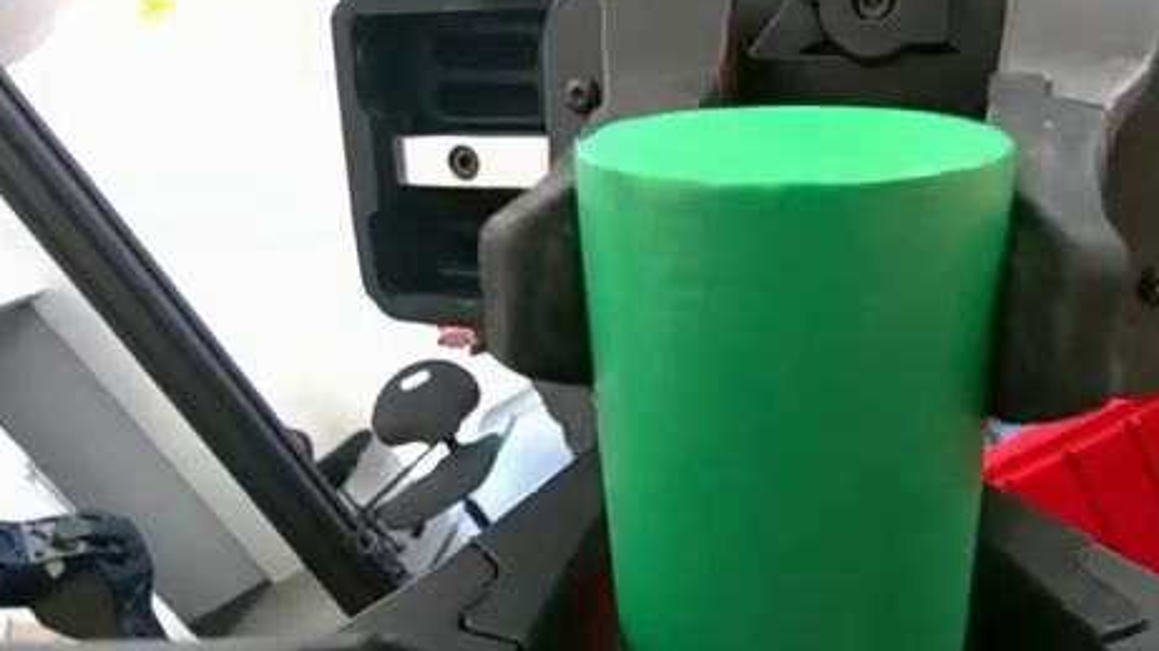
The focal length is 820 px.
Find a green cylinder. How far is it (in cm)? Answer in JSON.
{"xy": [795, 224], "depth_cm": 5.4}
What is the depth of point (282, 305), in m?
3.682
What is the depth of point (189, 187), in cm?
347.2
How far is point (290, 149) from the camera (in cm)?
350.1
